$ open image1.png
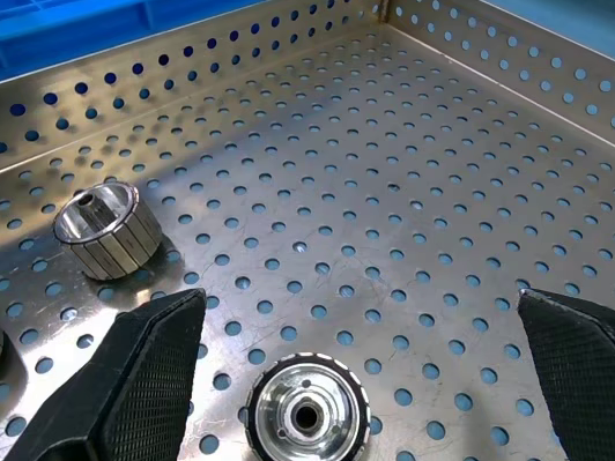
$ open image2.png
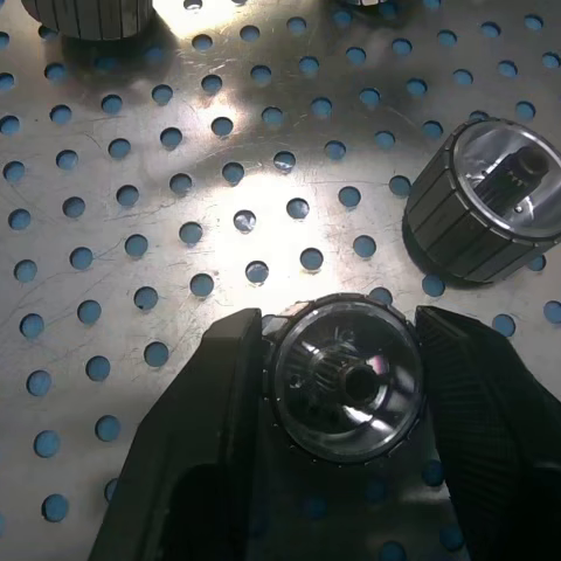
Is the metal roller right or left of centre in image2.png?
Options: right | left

right

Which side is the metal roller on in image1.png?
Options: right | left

left

